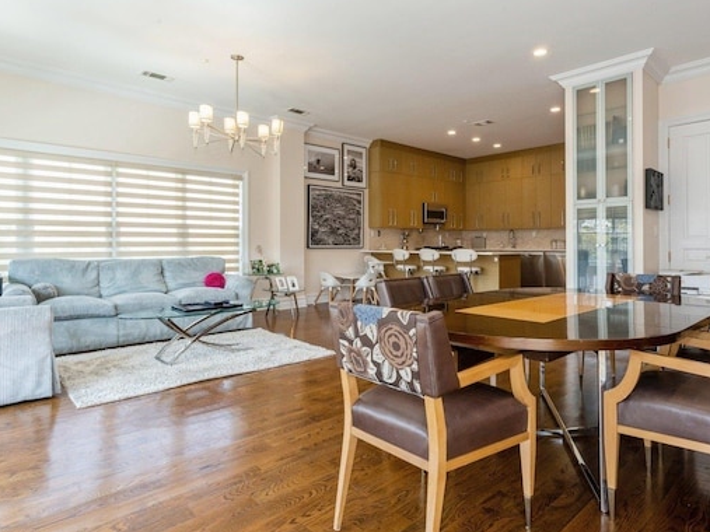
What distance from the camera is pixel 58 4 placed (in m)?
3.57

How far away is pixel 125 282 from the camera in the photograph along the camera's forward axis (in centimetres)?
519

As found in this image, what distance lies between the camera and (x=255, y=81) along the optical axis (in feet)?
17.0

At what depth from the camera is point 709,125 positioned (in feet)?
14.3

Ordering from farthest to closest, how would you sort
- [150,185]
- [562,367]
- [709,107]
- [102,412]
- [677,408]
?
[150,185]
[709,107]
[562,367]
[102,412]
[677,408]

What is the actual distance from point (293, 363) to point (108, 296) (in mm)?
2411

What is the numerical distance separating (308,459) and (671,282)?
7.93 feet

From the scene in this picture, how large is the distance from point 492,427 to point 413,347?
44 centimetres

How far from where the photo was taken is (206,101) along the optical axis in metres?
5.87

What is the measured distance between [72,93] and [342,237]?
4.16 meters

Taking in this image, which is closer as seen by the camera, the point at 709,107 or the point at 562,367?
the point at 562,367

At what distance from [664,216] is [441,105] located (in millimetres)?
2942

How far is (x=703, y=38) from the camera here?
12.6 feet

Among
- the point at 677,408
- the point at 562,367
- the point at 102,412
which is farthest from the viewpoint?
the point at 562,367

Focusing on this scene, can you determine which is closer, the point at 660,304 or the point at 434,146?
the point at 660,304

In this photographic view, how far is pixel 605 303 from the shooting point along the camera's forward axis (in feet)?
7.71

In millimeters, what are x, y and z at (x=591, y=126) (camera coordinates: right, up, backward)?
(2477, 1457, -4618)

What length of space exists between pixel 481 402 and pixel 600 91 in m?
4.30

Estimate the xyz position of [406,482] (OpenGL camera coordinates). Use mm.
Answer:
(228, -934, -1985)

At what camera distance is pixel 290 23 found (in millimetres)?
3753

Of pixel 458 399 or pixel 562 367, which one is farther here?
pixel 562 367

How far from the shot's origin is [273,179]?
6.83 m

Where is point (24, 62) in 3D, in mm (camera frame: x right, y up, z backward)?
(-3302, 2047, -4699)
